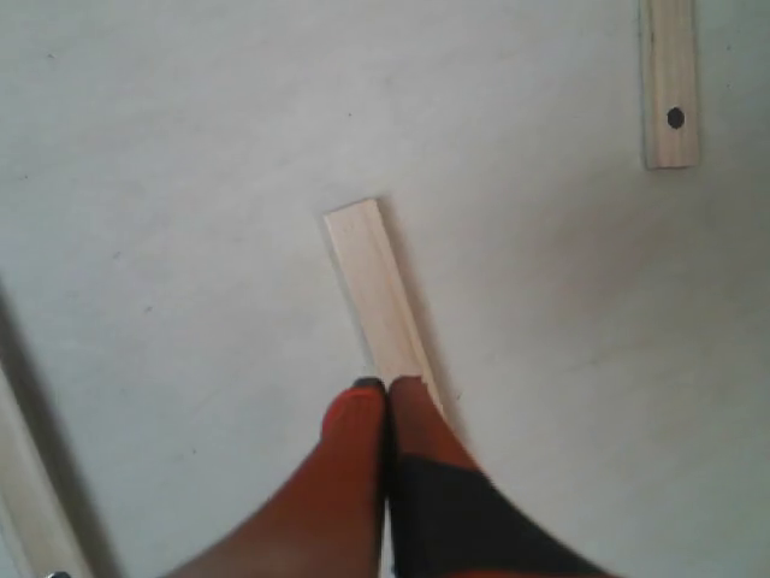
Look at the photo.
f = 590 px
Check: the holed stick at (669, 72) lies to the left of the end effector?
No.

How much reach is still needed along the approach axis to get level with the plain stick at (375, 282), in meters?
0.079 meters from the fingertips.

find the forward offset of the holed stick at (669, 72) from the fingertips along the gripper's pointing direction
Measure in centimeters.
12.0 centimeters in the pointing direction.

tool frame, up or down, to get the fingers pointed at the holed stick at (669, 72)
Move up.

